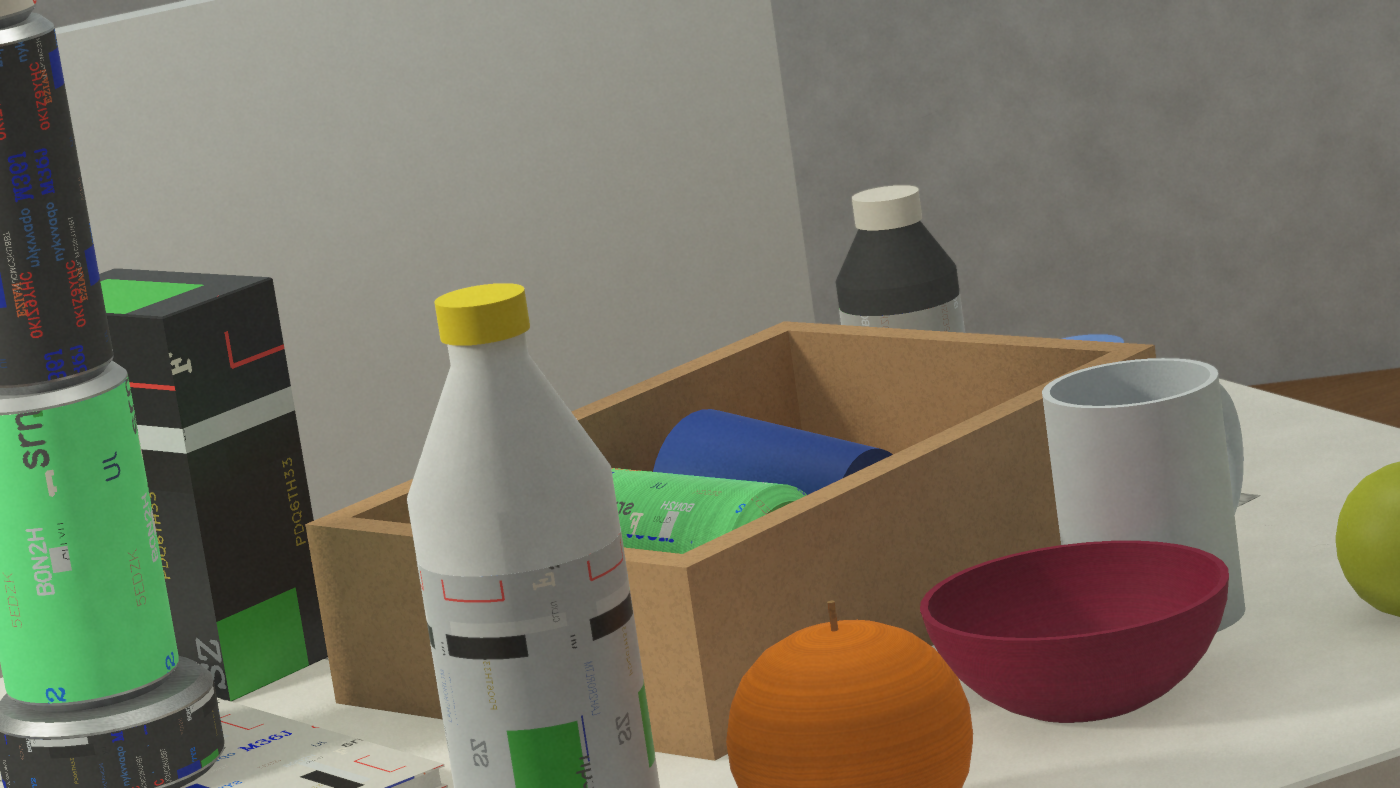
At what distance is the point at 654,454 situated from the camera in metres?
1.857

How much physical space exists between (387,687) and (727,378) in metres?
0.250

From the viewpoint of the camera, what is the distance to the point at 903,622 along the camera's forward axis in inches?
66.54

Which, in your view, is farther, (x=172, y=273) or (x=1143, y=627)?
(x=172, y=273)

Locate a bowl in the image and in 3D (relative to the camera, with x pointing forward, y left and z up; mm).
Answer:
[1076, 606], at (1658, -143, -81)

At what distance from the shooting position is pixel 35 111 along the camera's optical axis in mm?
1581

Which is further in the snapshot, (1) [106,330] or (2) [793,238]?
(2) [793,238]

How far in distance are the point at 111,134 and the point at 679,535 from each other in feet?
1.989

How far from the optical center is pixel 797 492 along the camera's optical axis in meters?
1.717

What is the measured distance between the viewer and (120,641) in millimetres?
1627

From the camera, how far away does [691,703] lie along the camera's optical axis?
1610 mm

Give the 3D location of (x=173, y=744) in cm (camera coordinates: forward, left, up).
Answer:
(163.0, 19.6, -13.1)

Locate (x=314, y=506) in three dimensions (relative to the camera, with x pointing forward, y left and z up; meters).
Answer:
(2.290, 0.202, -0.059)

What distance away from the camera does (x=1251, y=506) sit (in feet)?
5.990

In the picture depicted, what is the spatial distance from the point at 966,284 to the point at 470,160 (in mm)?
2024

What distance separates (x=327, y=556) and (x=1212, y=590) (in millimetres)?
359

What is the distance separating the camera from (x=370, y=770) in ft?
5.339

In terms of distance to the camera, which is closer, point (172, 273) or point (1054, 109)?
point (172, 273)
